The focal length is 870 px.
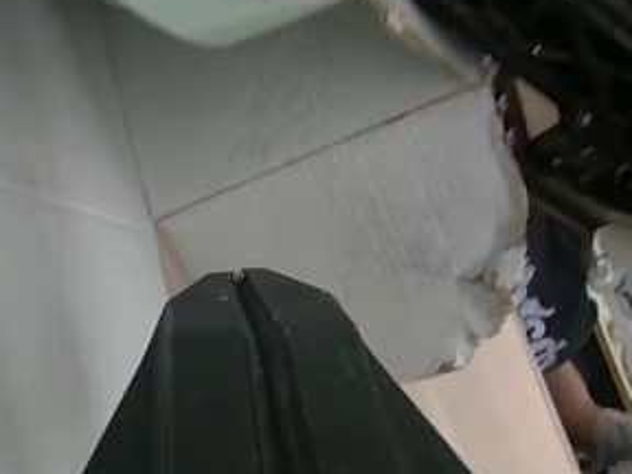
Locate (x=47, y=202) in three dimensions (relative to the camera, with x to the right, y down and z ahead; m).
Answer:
(-0.050, -0.007, 0.155)

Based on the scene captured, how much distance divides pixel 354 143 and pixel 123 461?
5.25 inches

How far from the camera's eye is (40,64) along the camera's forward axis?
17.0 cm

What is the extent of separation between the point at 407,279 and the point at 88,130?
0.077 m

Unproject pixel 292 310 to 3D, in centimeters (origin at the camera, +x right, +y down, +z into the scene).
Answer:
(-0.2, 0.7, 8.0)

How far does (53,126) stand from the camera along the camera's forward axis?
0.166m

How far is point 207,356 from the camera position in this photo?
0.071 m

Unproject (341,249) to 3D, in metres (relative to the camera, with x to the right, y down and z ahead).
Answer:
(0.005, 0.002, 0.196)

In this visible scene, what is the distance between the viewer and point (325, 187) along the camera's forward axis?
193mm

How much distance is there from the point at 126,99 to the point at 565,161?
0.099m

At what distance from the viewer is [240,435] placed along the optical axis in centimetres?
6.4

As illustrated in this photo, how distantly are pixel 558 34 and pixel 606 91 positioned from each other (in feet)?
0.058

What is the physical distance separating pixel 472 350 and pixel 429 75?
0.064 meters

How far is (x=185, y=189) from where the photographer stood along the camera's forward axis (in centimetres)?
19.7

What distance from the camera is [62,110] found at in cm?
17.2

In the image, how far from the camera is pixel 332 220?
19.5 cm

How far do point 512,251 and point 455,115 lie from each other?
1.29 inches

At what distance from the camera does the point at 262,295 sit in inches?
3.25
